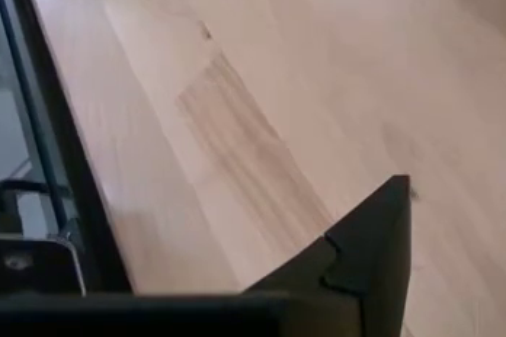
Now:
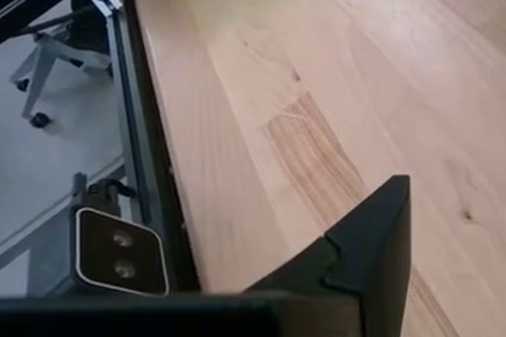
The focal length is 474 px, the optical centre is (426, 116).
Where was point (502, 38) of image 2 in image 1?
out of view
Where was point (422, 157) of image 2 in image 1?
[356, 125]
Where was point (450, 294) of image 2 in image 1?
hidden
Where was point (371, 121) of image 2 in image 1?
[295, 83]
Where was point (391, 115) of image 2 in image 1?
[318, 74]
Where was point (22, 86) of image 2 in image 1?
out of view
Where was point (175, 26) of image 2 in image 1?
out of view
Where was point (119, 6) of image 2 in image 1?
out of view
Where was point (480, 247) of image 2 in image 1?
[429, 230]
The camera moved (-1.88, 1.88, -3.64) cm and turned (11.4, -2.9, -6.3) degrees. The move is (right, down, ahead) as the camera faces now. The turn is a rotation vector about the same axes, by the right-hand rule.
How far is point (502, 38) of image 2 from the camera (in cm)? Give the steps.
Match in image 1: out of view, so can't triangulate
Depth ≈ 24.5 cm
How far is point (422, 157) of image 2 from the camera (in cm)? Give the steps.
Match in image 1: (356, 125)
Lens distortion: small
Without the rotation = (356, 125) rotated by (-11.4, 2.9, 6.3) degrees = (373, 214)
Shift in y = 214 - 157 = 57 px
Pixels from centre = 214 - 116 = 98 px
Depth = (focal length * move down - pixels from centre * move ahead) / shift = (474 * 1.88 - 98 * (-3.64)) / 57 = (891.12 - (-356.72)) / 57 = 1247.84 / 57 = 21.9 cm
